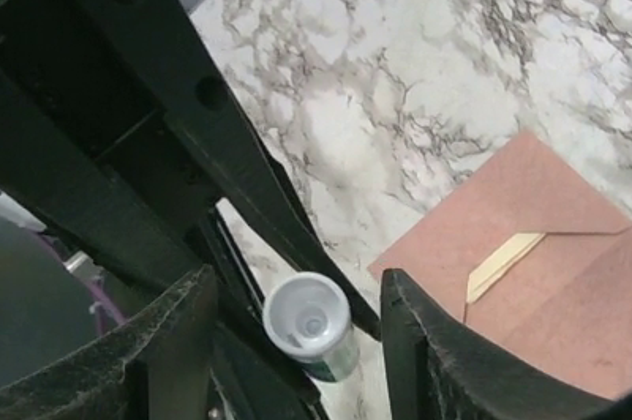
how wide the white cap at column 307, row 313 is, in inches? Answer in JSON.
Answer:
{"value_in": 0.8}
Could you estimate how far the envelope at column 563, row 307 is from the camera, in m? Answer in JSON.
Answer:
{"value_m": 0.411}
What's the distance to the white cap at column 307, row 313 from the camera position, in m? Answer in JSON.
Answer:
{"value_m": 0.149}
